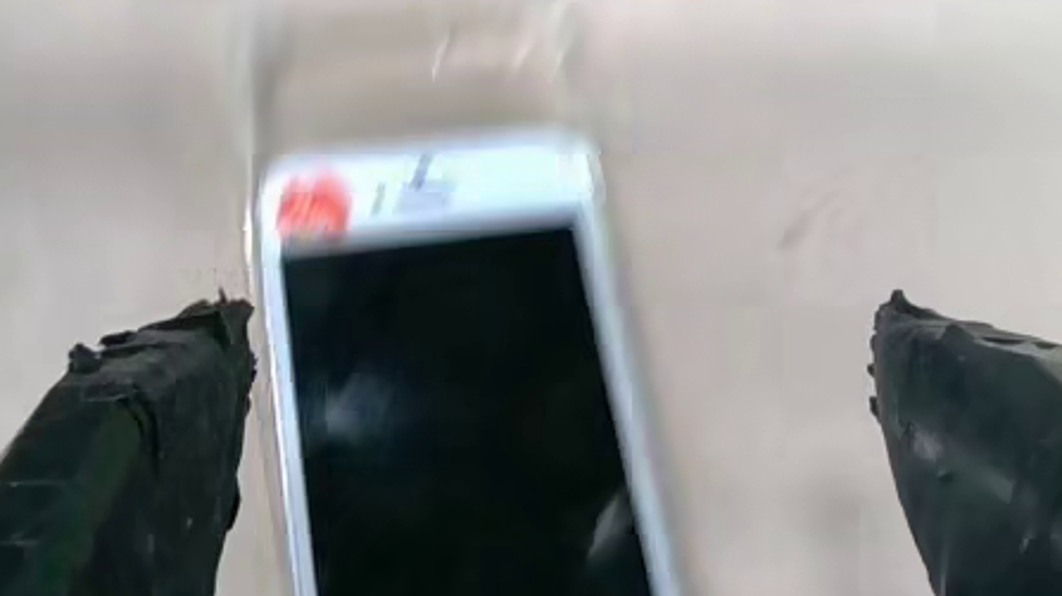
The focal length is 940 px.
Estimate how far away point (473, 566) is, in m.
0.140
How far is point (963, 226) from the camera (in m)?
0.170
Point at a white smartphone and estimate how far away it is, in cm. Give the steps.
Location: (393, 298)
Opposite edges: (287, 517), (654, 480)
Size in pixels = √((654 − 287)² + (517 − 480)²) = 369 px
Real size ≈ 5.7 cm
Distance from the camera = focal length × real size / size in pixels = 940 × 5.7 / 369 = 14.5 cm
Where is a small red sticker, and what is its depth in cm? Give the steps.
Location: (319, 203)
Opposite edges: (280, 206), (351, 203)
Size in pixels = √((351 − 280)² + (206 − 203)²) = 71 px
Real size ≈ 1.1 cm
Distance from the camera = focal length × real size / size in pixels = 940 × 1.1 / 71 = 14.6 cm
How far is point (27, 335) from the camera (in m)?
0.143
